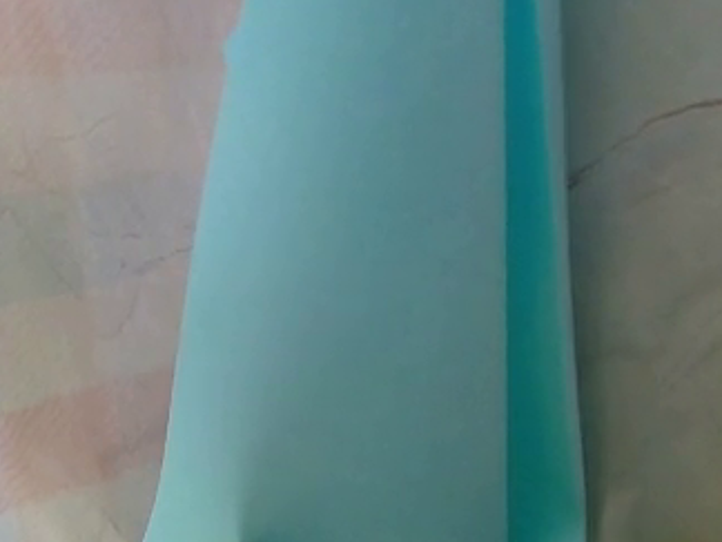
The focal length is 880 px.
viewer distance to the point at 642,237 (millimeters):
85
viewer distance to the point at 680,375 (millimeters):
85
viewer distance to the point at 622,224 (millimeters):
86
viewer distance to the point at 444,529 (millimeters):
88
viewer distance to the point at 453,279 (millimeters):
82
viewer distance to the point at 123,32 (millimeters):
176
